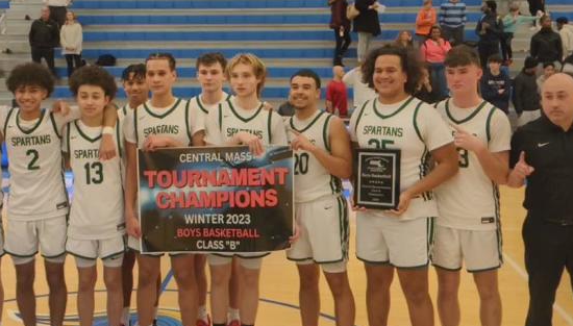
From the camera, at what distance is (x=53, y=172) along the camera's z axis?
5.41m

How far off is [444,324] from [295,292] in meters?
2.40

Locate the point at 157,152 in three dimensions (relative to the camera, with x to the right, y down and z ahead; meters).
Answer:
(-0.72, -0.06, 5.33)

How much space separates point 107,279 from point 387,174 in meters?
1.72

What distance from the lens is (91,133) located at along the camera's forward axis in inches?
213

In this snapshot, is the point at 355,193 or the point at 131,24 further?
the point at 131,24

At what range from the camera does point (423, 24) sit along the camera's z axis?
54.4 ft

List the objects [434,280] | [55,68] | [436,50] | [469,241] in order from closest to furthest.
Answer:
1. [469,241]
2. [434,280]
3. [436,50]
4. [55,68]

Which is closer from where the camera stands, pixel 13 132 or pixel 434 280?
pixel 13 132

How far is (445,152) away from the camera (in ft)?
16.6

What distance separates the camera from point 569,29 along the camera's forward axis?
17.2 m

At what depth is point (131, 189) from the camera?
5.43 metres

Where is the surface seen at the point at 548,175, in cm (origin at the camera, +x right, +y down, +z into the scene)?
(132, 6, 495)

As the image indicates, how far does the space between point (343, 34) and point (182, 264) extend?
1330cm

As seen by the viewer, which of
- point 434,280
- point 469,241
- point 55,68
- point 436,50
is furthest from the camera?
point 55,68

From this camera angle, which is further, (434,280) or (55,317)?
(434,280)

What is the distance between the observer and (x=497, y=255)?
17.0 feet

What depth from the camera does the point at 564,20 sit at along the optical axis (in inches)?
678

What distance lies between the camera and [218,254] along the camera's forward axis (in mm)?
5433

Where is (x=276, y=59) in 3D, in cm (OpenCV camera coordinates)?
(-20, -206, 1932)

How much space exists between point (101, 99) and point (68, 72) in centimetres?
1336

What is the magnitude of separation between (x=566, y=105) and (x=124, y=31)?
1588 cm

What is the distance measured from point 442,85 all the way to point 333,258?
9149 millimetres
